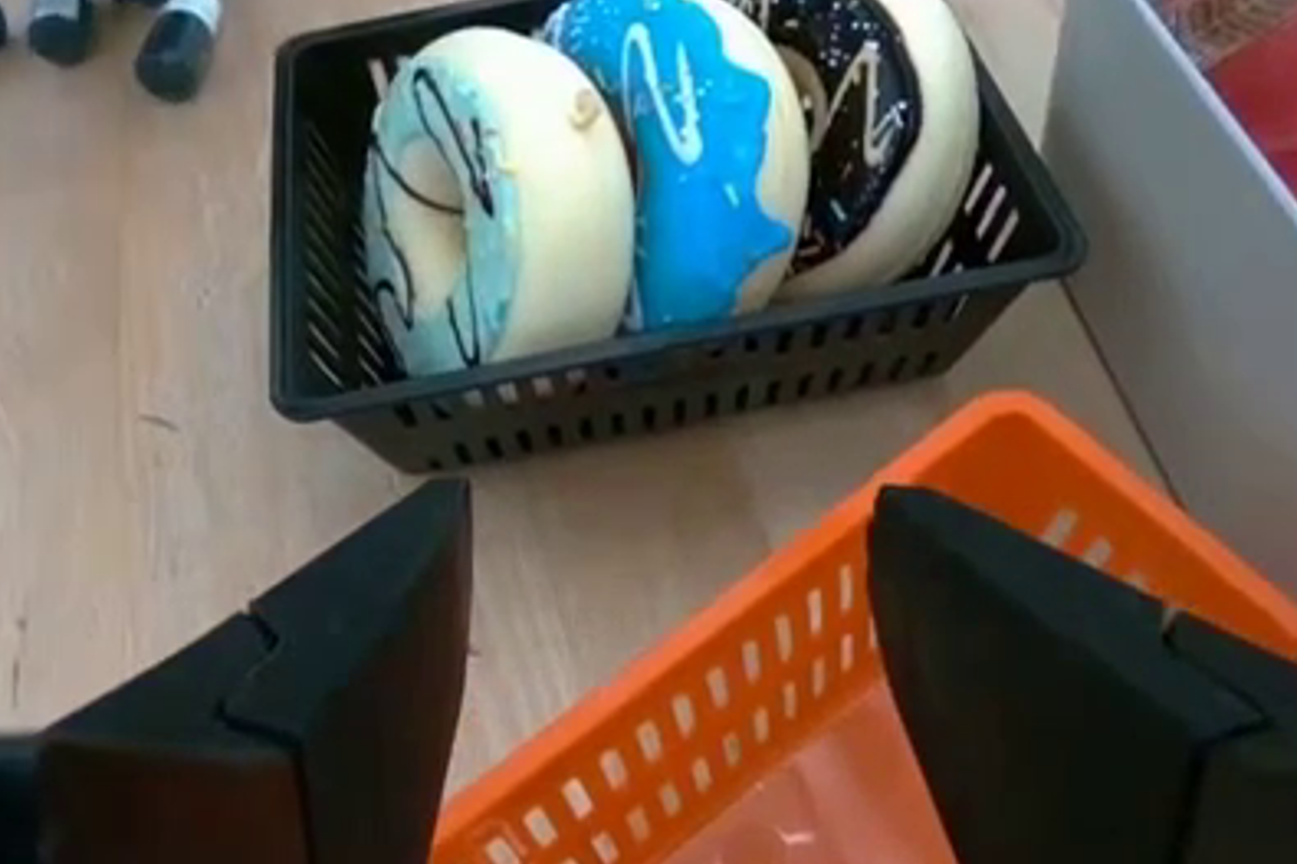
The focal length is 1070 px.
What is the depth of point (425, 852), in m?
0.09
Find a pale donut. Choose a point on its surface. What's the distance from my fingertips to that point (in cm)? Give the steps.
Where the fingertips would meet: at (669, 522), depth ≈ 10.9 cm
Pale donut: at (497, 188), depth ≈ 19.5 cm
Ahead = object depth − fingertip depth = 19.5 − 10.9 = 8.6 cm
Right of the fingertips ≈ -2.3 cm
Down from the fingertips ≈ -4.6 cm
Total distance = √(ahead² + right² + down²) = √(8.6² + (-2.3)² + (-4.6)²) = 10.0 cm
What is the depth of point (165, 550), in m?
0.23
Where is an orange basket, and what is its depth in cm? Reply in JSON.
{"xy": [714, 796], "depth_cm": 18.5}
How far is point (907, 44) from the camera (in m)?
0.20
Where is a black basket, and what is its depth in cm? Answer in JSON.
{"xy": [648, 382], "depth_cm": 20.8}
